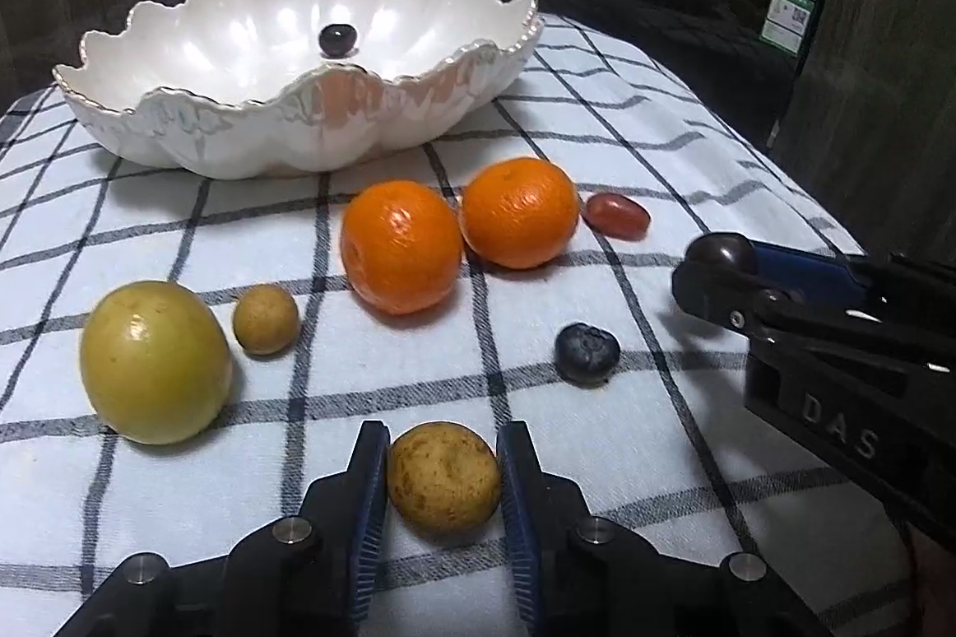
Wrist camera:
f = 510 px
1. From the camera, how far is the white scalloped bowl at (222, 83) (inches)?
12 inches
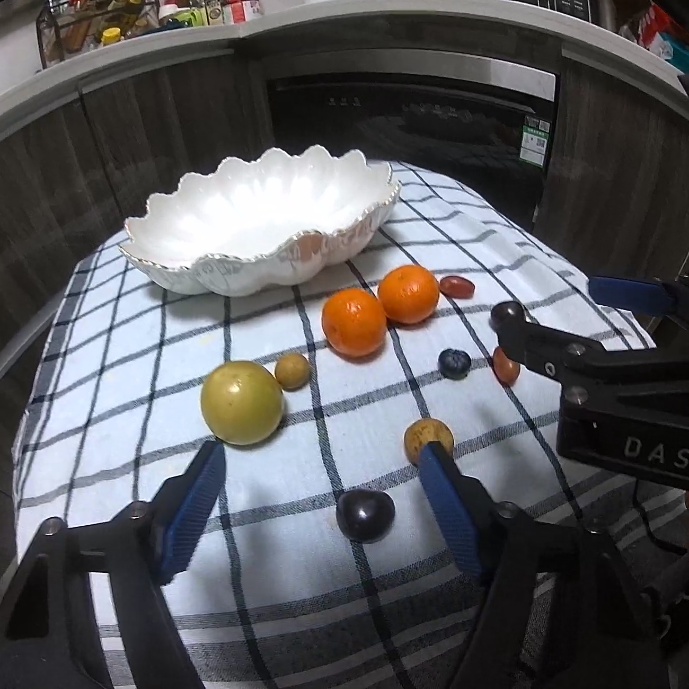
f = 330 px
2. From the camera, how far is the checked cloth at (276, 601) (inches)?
5 inches
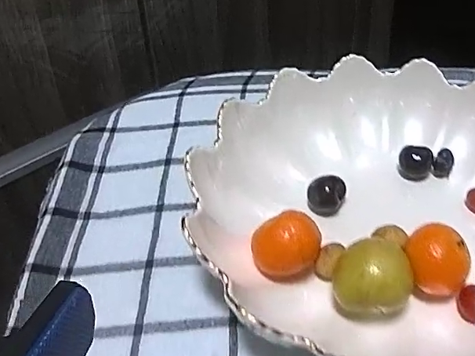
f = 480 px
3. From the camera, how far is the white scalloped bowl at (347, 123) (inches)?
16 inches
